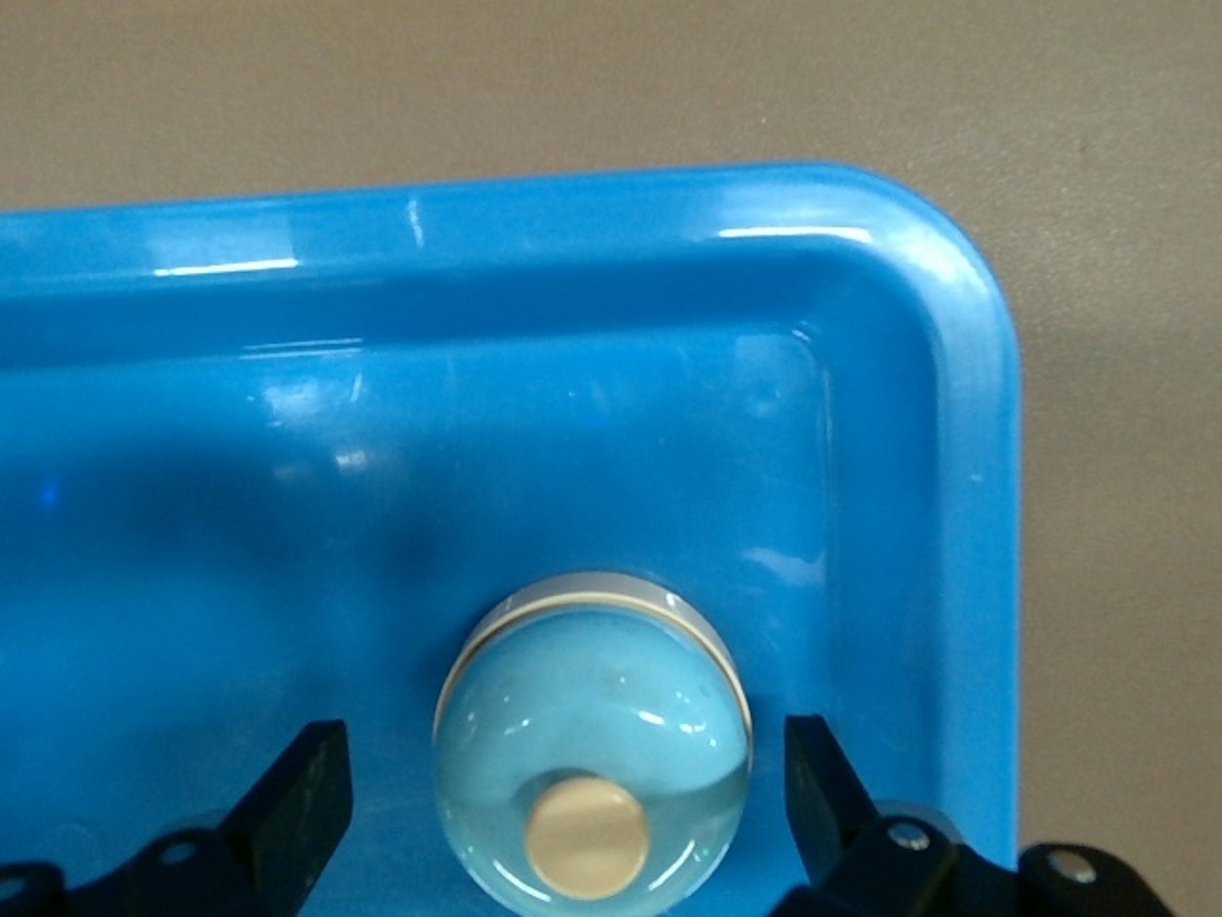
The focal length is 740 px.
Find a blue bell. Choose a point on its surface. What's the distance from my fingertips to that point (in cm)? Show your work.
Where the fingertips would meet: at (566, 730), depth ≈ 16.4 cm
Blue bell: at (589, 738), depth ≈ 12.3 cm
Ahead = object depth − fingertip depth = 12.3 − 16.4 = -4.1 cm
Right of the fingertips ≈ 0.6 cm
Down from the fingertips ≈ -1.4 cm
Distance = √(ahead² + right² + down²) = √((-4.1)² + 0.6² + (-1.4)²) = 4.4 cm
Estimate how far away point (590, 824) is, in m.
0.119
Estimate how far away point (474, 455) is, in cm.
15.2
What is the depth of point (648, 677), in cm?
12.8
